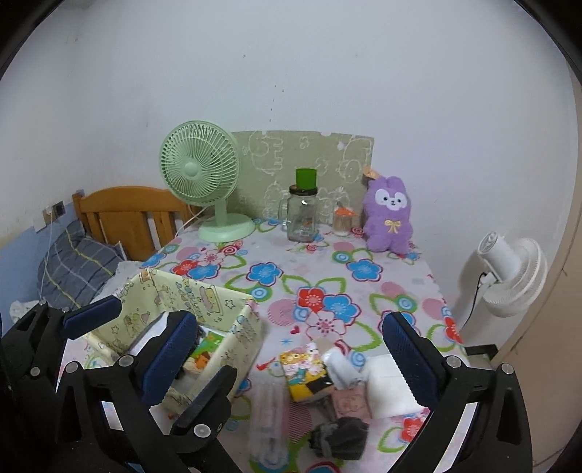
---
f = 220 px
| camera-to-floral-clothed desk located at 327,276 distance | 46.4cm |
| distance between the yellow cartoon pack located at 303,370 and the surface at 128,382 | 23.3cm |
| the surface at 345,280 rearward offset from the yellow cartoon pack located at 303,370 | 20.4cm |
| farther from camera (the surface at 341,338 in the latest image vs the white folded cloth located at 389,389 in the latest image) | the surface at 341,338 in the latest image |
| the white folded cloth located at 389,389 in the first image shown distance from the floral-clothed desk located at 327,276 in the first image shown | 27.7cm |
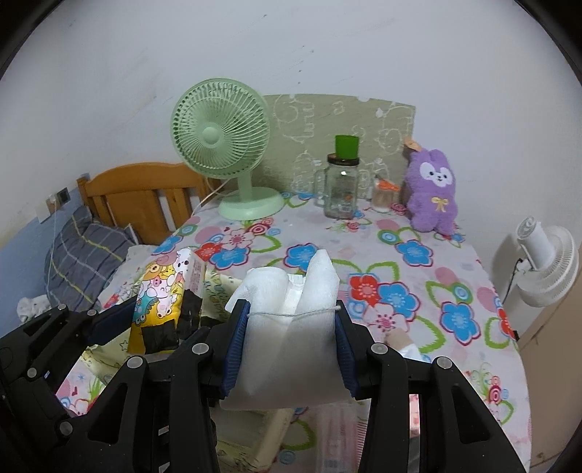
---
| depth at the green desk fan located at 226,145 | 37.6cm |
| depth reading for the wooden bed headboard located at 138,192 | 74.1cm |
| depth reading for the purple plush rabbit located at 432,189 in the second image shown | 42.4cm |
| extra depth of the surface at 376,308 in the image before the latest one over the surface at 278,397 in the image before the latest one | 14.0cm |
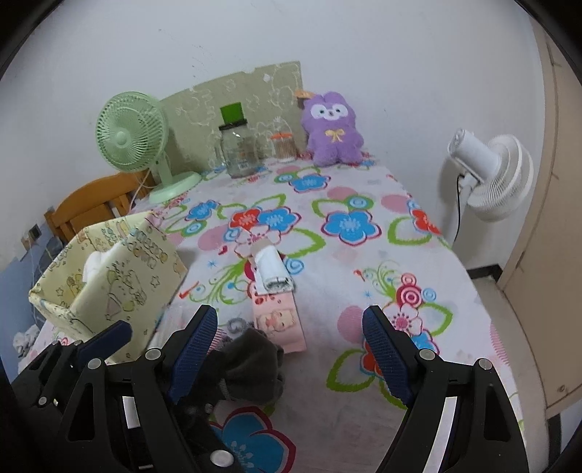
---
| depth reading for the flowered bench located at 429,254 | 22.9cm |
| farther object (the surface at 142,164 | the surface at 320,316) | the surface at 142,164 |
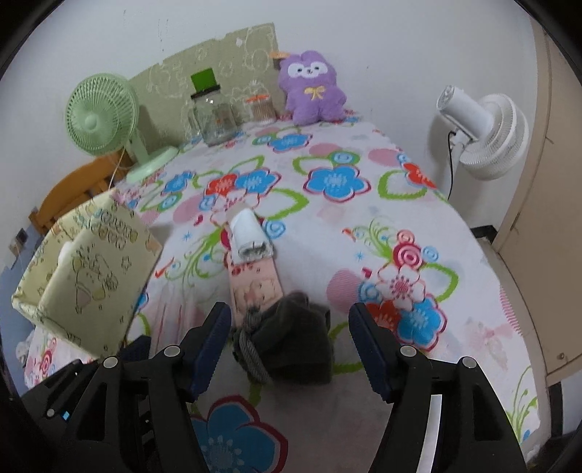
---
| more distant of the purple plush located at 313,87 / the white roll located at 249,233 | the purple plush |
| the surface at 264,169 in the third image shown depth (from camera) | 54.7cm |
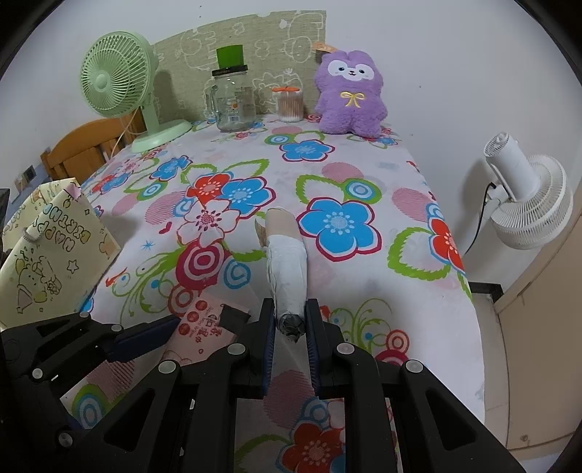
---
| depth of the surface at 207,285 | 16.5cm |
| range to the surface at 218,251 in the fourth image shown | 22.1cm |
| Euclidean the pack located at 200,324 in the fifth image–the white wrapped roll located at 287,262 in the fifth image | 7.2cm |
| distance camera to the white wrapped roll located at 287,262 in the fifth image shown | 12.9cm |
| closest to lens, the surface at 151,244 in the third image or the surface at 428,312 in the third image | the surface at 428,312 in the third image |
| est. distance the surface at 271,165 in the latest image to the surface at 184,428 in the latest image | 29.4cm |
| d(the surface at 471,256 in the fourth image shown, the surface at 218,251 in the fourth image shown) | 24.7cm |
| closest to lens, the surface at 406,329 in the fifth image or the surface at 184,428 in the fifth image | the surface at 184,428 in the fifth image |
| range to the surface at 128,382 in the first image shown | 5.1cm |
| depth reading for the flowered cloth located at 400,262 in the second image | 37.3cm |
